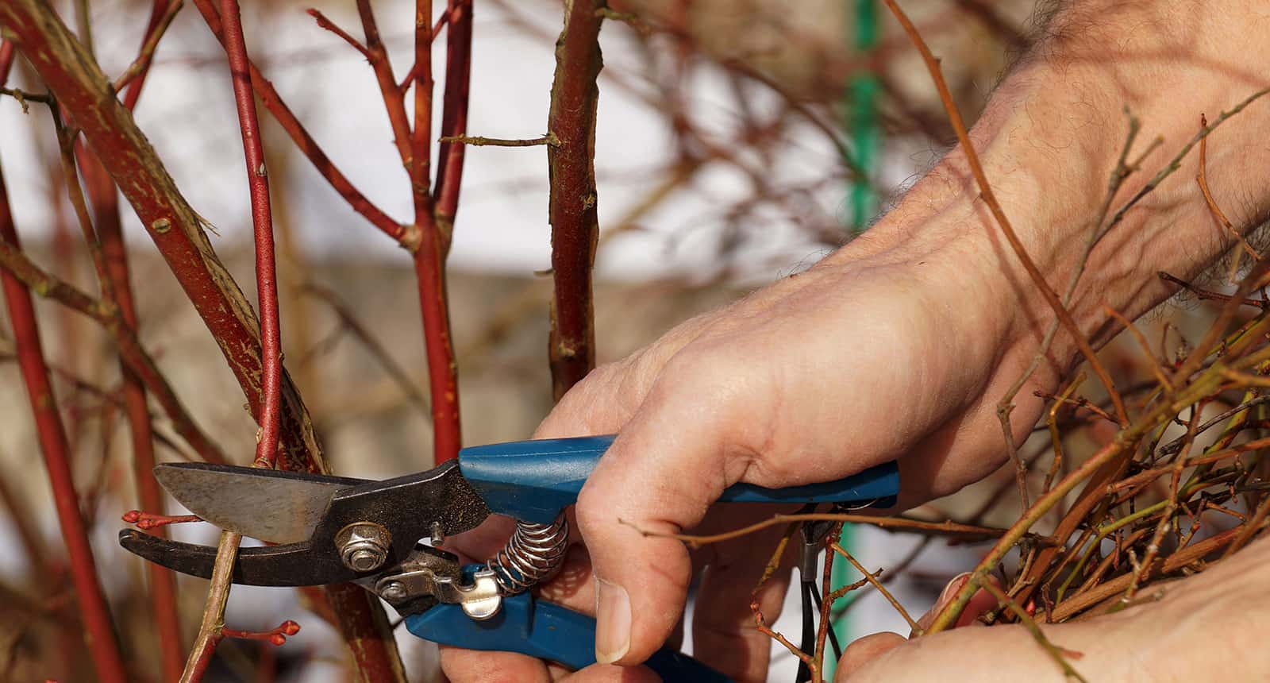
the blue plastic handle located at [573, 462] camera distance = 0.402 m
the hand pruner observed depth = 0.419 m
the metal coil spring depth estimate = 0.424 m
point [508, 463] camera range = 0.403 m
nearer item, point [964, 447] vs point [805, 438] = point [805, 438]
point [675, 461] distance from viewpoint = 0.384 m
